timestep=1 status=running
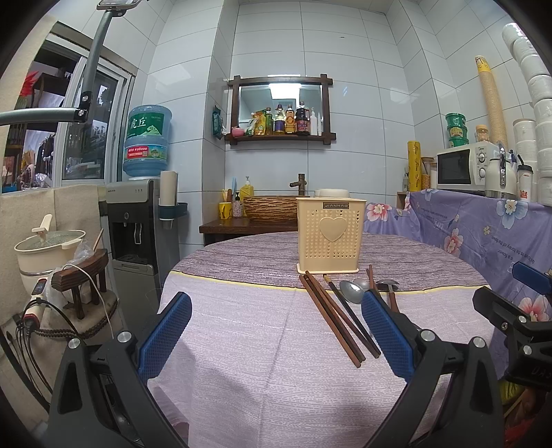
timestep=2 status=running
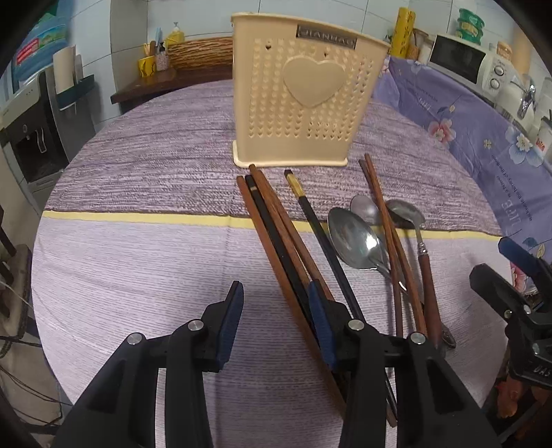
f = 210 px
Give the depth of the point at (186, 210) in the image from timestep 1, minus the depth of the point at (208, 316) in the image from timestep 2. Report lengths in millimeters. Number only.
950
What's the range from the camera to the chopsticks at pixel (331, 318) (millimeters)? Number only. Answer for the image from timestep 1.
260
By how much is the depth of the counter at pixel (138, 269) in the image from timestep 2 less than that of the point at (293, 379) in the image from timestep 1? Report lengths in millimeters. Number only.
33
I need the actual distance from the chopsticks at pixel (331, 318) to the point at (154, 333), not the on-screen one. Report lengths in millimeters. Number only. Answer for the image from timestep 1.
240
